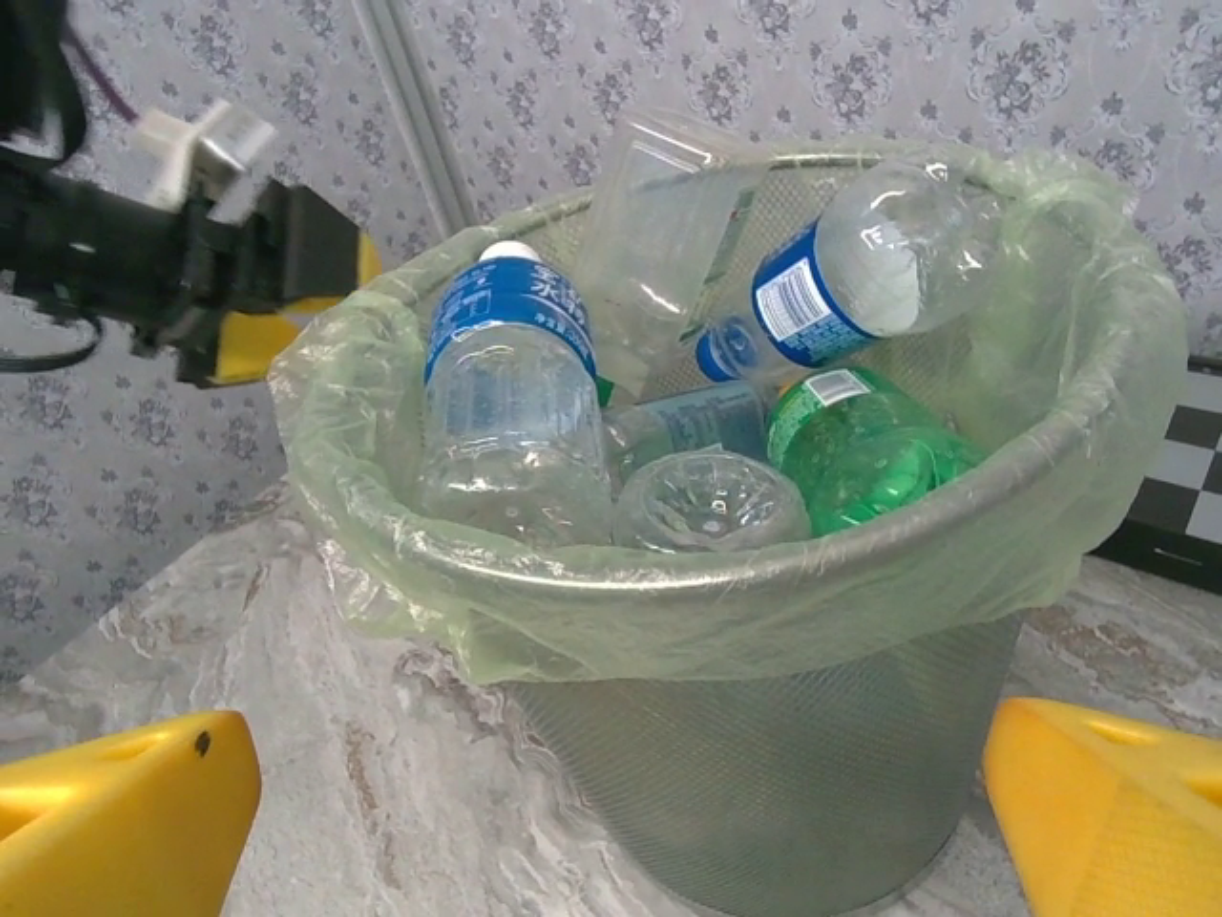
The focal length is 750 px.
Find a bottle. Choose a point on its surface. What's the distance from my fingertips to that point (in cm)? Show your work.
Where the fingertips would meet: pixel (622, 741), depth ≈ 9.3 cm
Bottle: pixel (516, 467), depth ≈ 21.5 cm
Forward = object depth − fingertip depth = 21.5 − 9.3 = 12.2 cm
Right of the fingertips ≈ -2.9 cm
Down from the fingertips ≈ -3.3 cm
Straight-line distance = √(forward² + right² + down²) = √(12.2² + (-2.9)² + (-3.3)²) = 13.0 cm
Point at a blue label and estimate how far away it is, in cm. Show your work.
Pixel: (503, 291)
Edge pixels: (434, 320), (587, 315)
Apparent size = √((587 − 434)² + (320 − 315)²) = 153 px
Actual size ≈ 5.7 cm
Depth = focal length × actual size / apparent size = 750 × 5.7 / 153 = 27.9 cm
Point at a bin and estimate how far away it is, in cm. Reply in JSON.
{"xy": [770, 715], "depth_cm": 20.7}
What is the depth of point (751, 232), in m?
0.36
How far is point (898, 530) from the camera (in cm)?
15.6
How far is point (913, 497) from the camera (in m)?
0.23
